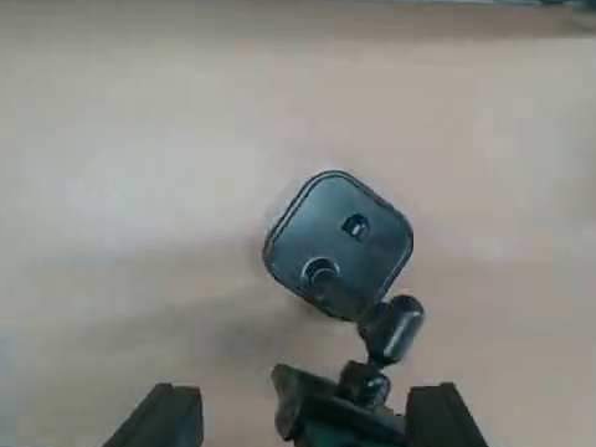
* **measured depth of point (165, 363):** 17.4 inches
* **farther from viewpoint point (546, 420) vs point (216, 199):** point (546, 420)
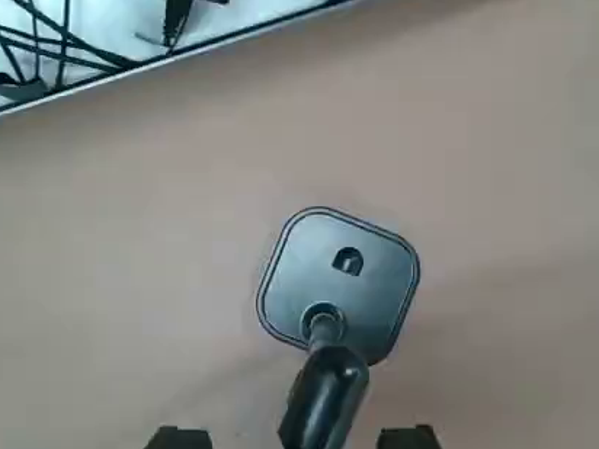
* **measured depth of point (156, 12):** 21.0 inches
